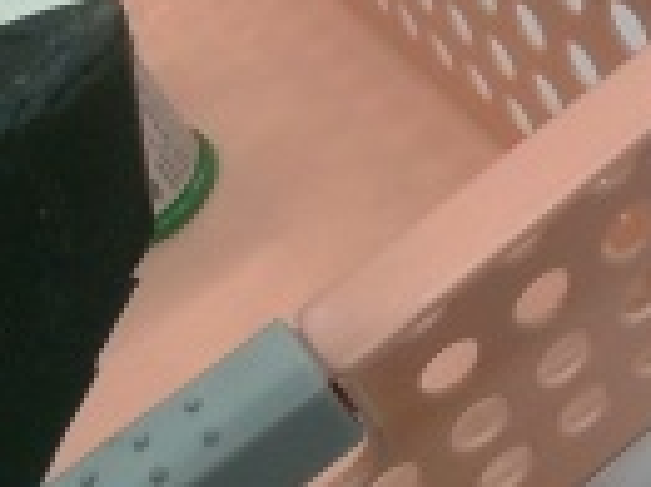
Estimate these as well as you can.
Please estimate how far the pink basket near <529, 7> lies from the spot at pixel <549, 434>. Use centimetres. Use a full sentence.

The 3D distance between the pink basket near <529, 7> and the spot at pixel <549, 434> comes to 6.9 centimetres.

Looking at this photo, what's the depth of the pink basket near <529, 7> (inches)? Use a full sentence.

The distance from the camera to the pink basket near <529, 7> is 6.9 inches.

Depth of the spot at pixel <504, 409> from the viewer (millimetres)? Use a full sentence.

Seen from the camera, the spot at pixel <504, 409> lies at a depth of 152 millimetres.

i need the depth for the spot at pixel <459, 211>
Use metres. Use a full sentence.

Looking through the camera, the spot at pixel <459, 211> is about 0.117 metres away.

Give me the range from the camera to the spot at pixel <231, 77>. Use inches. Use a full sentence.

From the lens, the spot at pixel <231, 77> is about 11.2 inches away.

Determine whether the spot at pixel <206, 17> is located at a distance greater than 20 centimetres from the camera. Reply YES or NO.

YES

